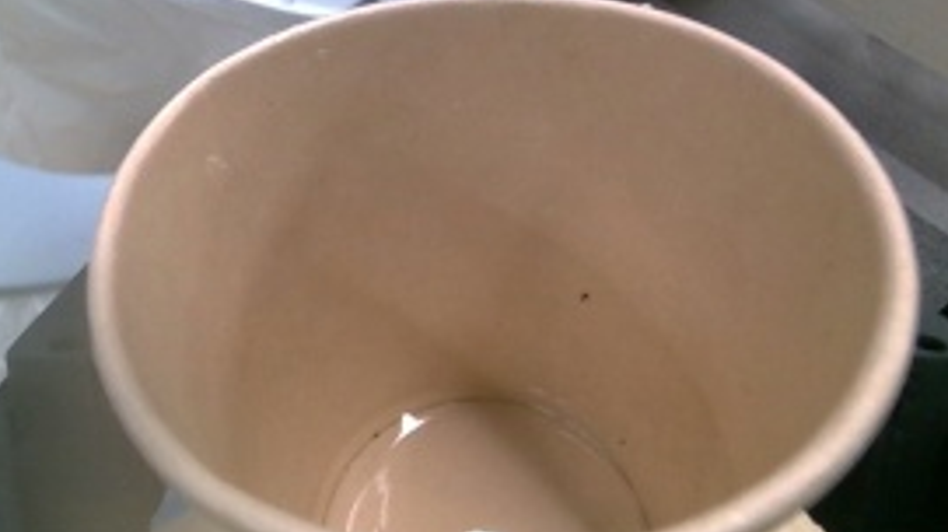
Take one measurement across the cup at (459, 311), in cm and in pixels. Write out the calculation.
True span ≈ 6.7 cm
Edge pixels: (92, 311), (914, 311)
Span in the image = 914 - 92 = 822 px
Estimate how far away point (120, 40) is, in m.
0.341
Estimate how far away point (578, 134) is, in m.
0.102
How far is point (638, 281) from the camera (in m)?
0.109
